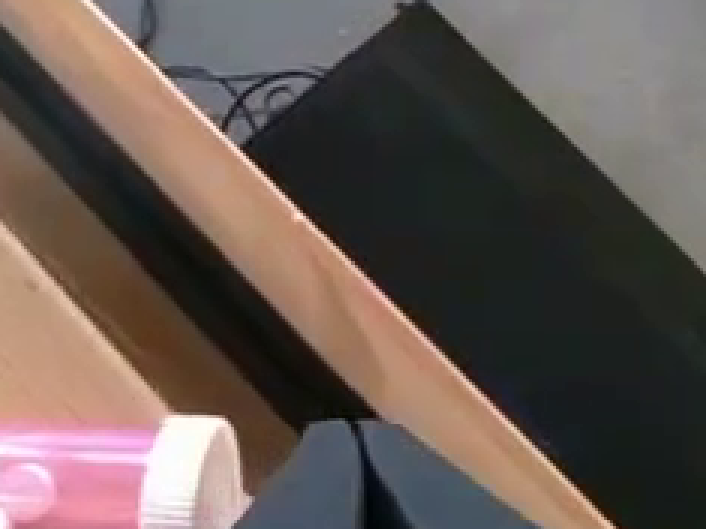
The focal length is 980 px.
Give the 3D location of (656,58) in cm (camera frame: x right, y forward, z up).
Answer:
(35.7, 119.1, 24.3)

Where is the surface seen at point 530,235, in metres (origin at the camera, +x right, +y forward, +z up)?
(0.112, 0.636, 0.018)

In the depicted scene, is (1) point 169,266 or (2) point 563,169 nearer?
(1) point 169,266

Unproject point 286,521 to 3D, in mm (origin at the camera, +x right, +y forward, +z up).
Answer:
(-5, 77, -21)

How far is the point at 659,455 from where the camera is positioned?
60.0cm

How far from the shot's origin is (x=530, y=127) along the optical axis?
654mm

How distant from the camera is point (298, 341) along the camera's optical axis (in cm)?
28.6

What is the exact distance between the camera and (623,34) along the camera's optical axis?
47.29 inches

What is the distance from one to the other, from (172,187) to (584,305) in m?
0.39

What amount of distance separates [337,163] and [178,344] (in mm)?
375

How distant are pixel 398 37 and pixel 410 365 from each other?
1.427 feet

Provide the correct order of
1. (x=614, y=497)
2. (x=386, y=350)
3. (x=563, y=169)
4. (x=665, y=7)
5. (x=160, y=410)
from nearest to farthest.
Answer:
1. (x=160, y=410)
2. (x=386, y=350)
3. (x=614, y=497)
4. (x=563, y=169)
5. (x=665, y=7)

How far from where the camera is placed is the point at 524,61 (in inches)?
47.31

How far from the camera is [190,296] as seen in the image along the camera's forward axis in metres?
0.29

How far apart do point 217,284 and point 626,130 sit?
96.5 cm

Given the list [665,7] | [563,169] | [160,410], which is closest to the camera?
[160,410]

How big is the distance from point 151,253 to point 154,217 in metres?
0.01

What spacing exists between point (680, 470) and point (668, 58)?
0.72 m

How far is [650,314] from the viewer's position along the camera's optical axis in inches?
24.42

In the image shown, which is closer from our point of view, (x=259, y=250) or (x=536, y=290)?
(x=259, y=250)

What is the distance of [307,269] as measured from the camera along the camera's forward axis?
0.29 meters

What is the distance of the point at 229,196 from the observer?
0.30m

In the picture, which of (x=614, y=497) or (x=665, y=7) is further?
(x=665, y=7)
